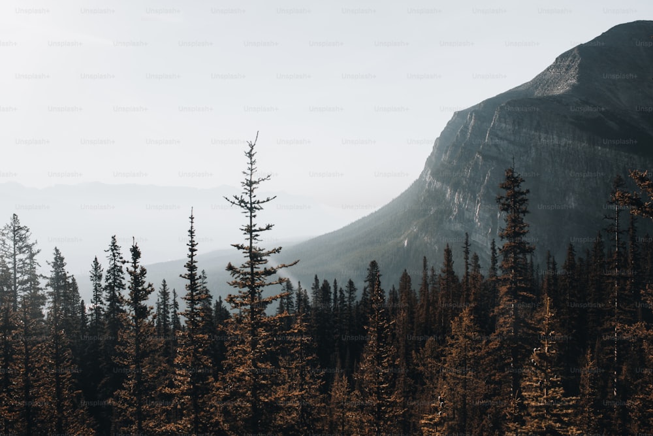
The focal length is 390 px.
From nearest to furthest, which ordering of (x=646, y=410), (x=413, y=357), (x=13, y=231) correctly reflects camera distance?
(x=646, y=410), (x=13, y=231), (x=413, y=357)

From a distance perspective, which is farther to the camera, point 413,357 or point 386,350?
point 413,357

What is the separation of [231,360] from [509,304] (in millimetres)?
18914

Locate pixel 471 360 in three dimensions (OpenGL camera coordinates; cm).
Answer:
(1187, -1168, -3166)

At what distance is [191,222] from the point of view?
86.1ft

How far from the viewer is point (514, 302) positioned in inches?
1046

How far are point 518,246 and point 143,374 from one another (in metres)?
27.3

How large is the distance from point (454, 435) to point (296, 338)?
15169 mm

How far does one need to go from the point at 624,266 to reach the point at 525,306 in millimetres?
10526

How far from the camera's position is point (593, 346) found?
5444cm

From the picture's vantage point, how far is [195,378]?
24078 mm

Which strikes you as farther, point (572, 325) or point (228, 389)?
point (572, 325)

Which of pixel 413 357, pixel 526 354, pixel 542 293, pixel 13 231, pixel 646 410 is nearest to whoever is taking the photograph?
pixel 646 410

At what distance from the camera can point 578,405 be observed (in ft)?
127

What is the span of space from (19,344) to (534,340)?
39.2 metres

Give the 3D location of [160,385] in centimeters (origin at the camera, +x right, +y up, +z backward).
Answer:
(-2056, -2068, -4772)

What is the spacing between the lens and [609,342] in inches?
2104

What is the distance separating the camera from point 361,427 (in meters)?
31.3

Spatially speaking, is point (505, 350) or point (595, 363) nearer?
point (505, 350)

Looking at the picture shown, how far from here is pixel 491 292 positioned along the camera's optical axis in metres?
70.5

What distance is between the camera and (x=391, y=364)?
29891mm

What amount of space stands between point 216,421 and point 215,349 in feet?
158

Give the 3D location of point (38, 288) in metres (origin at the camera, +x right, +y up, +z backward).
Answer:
(-36.46, -8.92, -48.78)
